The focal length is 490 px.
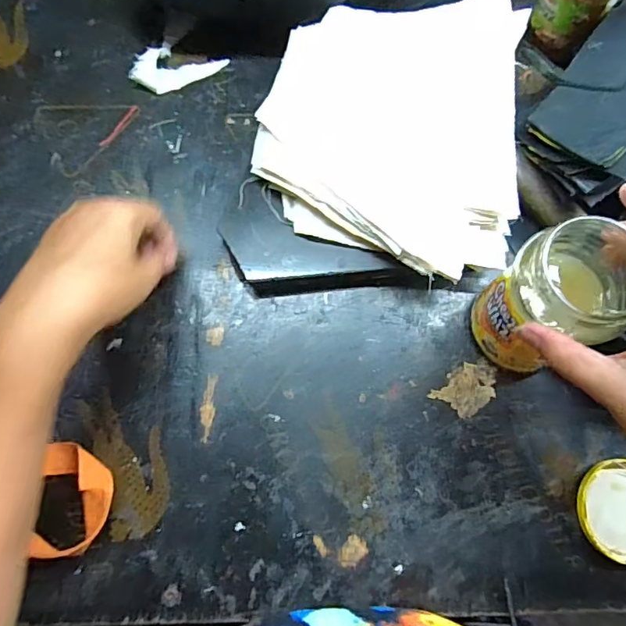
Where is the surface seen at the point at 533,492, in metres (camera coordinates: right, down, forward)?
(0.169, 0.138, 0.363)

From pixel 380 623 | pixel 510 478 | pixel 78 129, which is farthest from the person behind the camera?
pixel 78 129

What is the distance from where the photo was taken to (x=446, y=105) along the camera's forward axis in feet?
1.324

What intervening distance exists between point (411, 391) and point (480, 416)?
0.189 ft

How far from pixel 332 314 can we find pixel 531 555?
233 mm

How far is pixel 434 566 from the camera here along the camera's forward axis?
34.6 cm

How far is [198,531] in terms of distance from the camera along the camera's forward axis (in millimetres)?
352

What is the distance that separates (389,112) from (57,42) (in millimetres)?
324

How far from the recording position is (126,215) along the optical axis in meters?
0.326

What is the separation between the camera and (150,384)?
0.385 m

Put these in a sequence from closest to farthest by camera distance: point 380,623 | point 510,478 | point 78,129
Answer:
point 380,623 < point 510,478 < point 78,129

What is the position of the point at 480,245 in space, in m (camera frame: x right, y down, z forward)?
(0.134, -0.054, 0.382)

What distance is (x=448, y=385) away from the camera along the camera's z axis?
38.6cm

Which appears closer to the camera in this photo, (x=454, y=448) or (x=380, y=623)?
(x=380, y=623)

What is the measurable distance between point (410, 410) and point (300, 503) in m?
0.110

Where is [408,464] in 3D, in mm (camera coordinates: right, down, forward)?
(74, 116, 368)

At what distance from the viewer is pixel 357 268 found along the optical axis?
391 millimetres

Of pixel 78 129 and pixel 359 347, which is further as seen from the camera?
pixel 78 129

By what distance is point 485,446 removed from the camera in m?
0.373

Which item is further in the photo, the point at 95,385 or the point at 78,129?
the point at 78,129

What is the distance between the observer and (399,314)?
0.403 m

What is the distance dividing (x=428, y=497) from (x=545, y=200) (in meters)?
0.261

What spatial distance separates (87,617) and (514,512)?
310mm
